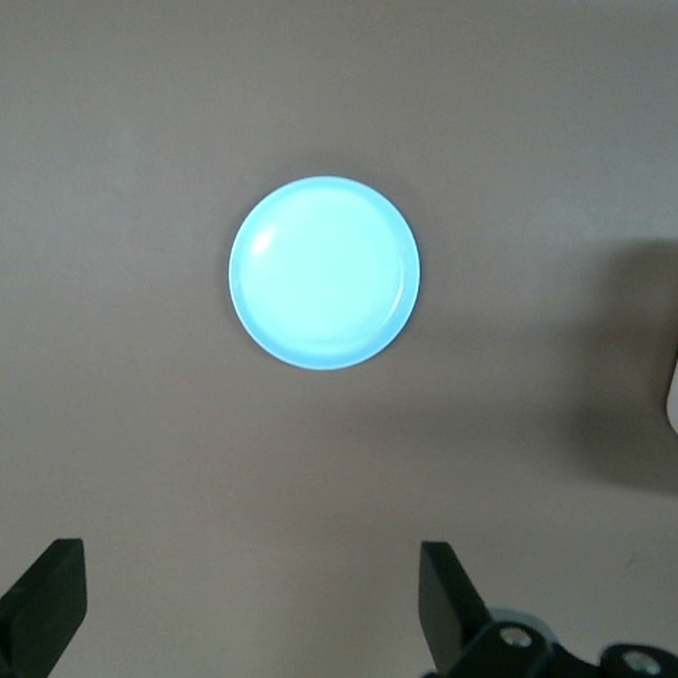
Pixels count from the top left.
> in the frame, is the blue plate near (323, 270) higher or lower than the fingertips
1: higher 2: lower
1
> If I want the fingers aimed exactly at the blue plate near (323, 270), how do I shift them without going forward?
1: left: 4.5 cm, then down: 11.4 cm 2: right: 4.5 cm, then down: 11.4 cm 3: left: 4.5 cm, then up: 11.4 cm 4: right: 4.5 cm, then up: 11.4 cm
4
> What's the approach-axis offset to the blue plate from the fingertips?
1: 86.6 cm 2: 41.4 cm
2
